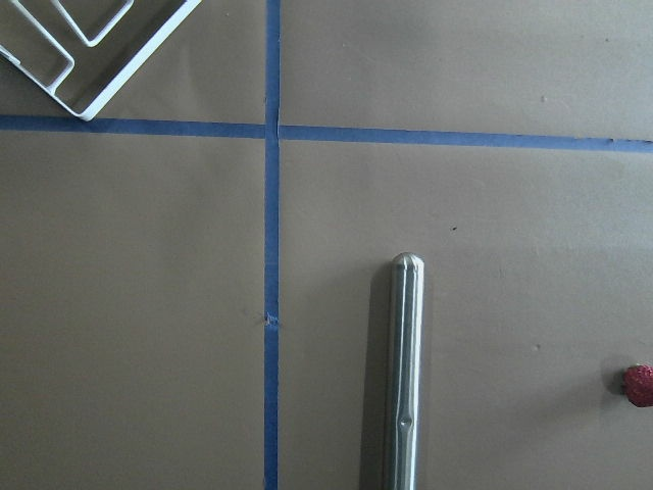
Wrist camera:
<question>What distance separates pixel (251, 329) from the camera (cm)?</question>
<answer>33.7 cm.</answer>
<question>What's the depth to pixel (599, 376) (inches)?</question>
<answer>14.9 in.</answer>
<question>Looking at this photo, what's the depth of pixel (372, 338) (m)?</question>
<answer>0.349 m.</answer>
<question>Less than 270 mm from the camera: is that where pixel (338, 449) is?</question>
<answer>No.</answer>
